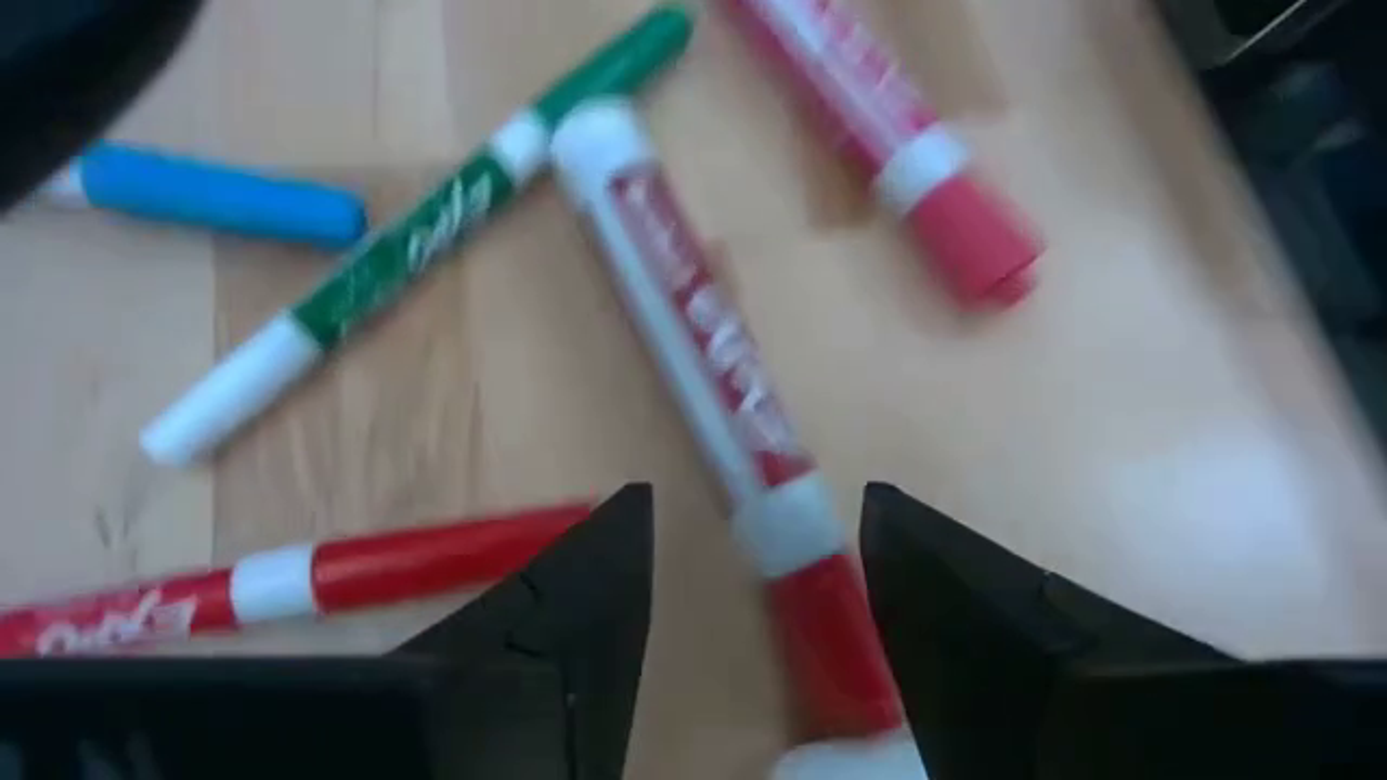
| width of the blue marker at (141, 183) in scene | 12 mm |
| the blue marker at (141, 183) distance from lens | 125 mm |
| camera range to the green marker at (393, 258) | 130 mm |
